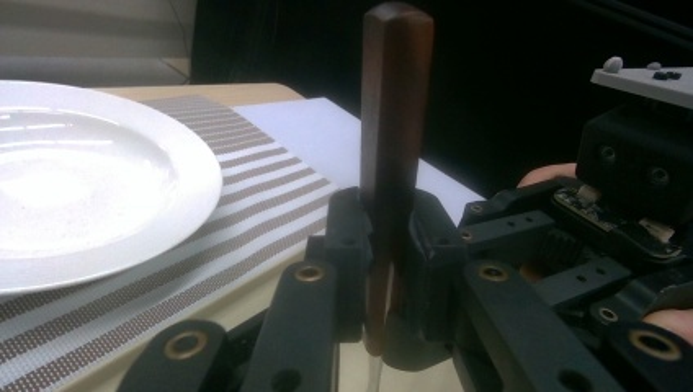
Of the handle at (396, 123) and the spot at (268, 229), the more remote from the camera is the spot at (268, 229).
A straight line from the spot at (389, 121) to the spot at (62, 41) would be 157.9 centimeters long.
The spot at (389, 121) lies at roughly 7.6 centimeters from the camera.
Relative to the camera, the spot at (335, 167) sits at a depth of 43.3 centimeters.
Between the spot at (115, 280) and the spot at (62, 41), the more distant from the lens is the spot at (62, 41).
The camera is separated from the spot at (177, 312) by 21.3 centimeters.
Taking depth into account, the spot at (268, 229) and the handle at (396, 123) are 24.2 centimeters apart.
